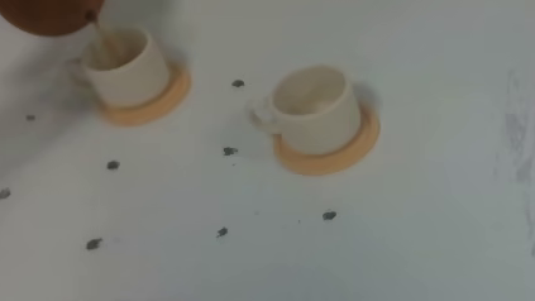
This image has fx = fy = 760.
From this view, does the white teacup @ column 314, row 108 appear wider than 2 centimeters? Return a boolean.
true
Which direction on screen, down or up, brings the orange coaster @ column 300, row 163 to the white teacup?
up
